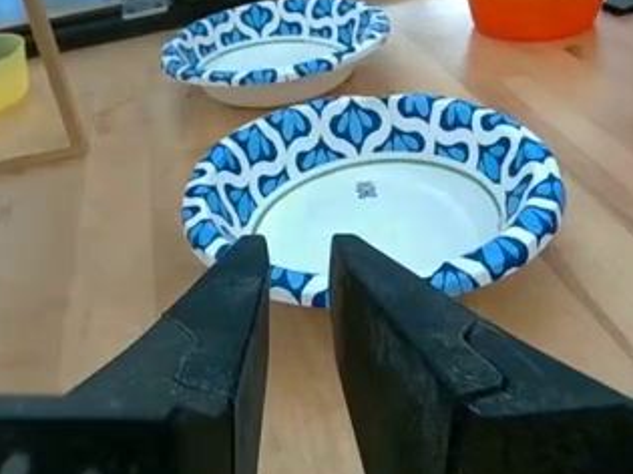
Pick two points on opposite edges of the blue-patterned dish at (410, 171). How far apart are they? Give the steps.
Actual span ≈ 17.7 cm
Opposite edges: (181, 215), (562, 181)
Span in the image = sqrt((562 - 181)^2 + (215 - 181)^2) = 383 px
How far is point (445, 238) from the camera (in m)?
0.33
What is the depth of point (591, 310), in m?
0.28
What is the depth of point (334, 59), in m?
0.45
